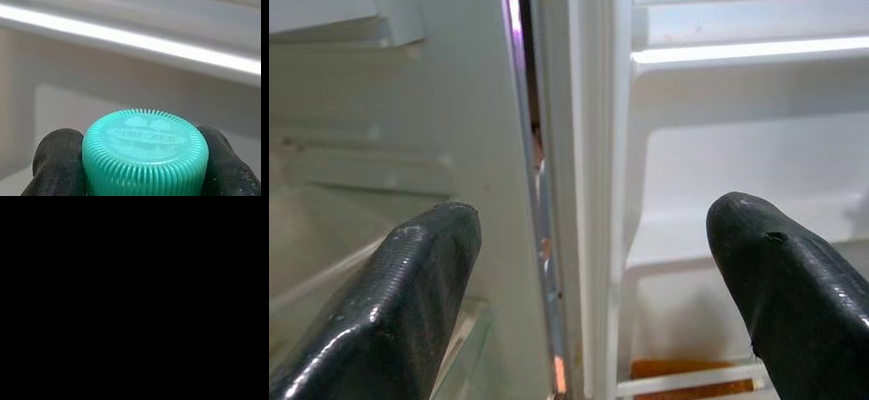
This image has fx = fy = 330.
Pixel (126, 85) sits 299 mm from the camera.
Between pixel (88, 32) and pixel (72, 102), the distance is 105 mm.
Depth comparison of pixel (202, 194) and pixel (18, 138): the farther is pixel (18, 138).
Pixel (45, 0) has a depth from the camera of 295 mm.
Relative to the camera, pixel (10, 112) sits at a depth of 345 mm.
